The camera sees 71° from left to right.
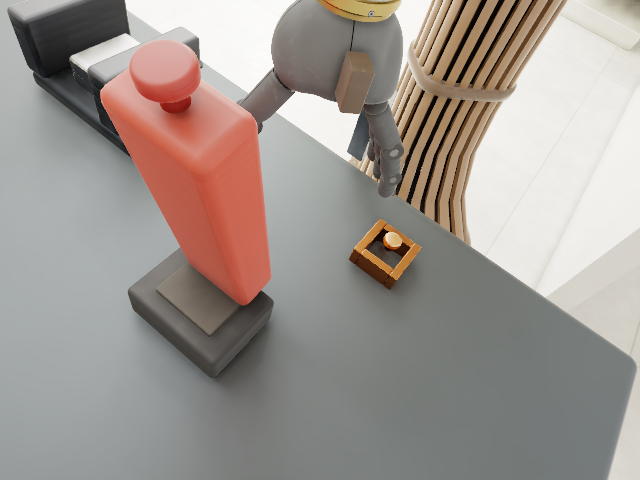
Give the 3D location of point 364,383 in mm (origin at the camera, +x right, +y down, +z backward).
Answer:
(52, 167, -523)

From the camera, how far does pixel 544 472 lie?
507 millimetres

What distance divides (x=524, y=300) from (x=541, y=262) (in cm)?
126.4

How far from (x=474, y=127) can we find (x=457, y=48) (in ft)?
0.823

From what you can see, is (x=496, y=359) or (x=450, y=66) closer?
(x=496, y=359)

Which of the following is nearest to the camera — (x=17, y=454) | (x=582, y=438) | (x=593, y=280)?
(x=17, y=454)

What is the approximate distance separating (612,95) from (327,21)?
2933 mm

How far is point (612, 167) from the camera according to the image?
1889mm

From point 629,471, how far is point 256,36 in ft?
7.476

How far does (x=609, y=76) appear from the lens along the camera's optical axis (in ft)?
8.848

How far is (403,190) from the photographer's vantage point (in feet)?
4.168

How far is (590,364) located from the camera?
599 mm

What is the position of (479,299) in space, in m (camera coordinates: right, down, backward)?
(0.220, 0.082, -0.622)

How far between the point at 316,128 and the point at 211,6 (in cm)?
95.3

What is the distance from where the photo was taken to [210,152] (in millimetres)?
250

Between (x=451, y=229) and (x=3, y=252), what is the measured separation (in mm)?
1120

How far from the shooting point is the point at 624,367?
1.990ft

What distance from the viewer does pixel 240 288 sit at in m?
0.438

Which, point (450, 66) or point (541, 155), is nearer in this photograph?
point (450, 66)

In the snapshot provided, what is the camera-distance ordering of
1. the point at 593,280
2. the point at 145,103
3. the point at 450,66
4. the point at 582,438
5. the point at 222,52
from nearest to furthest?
the point at 145,103
the point at 582,438
the point at 450,66
the point at 593,280
the point at 222,52

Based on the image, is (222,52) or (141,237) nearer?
(141,237)

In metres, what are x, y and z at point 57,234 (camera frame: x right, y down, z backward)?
(-0.321, -0.007, -0.551)

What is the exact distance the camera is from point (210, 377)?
0.487 m
